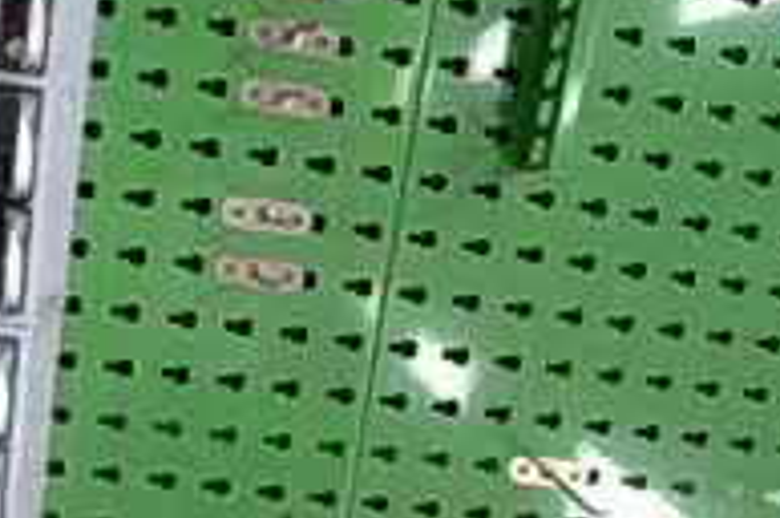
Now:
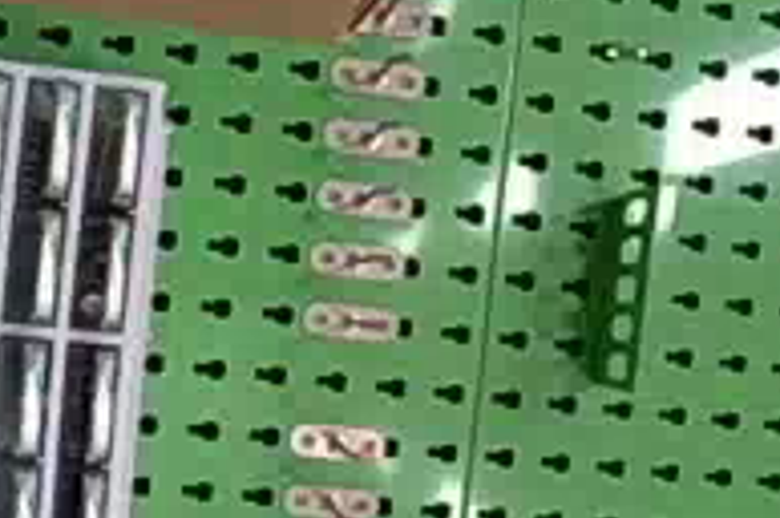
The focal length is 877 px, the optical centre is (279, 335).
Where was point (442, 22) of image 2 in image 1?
out of view
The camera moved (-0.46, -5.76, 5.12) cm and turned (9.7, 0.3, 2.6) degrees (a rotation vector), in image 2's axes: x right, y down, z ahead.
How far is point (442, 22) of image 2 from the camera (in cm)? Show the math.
Match in image 1: out of view, so can't triangulate
Depth ~ 72.5 cm
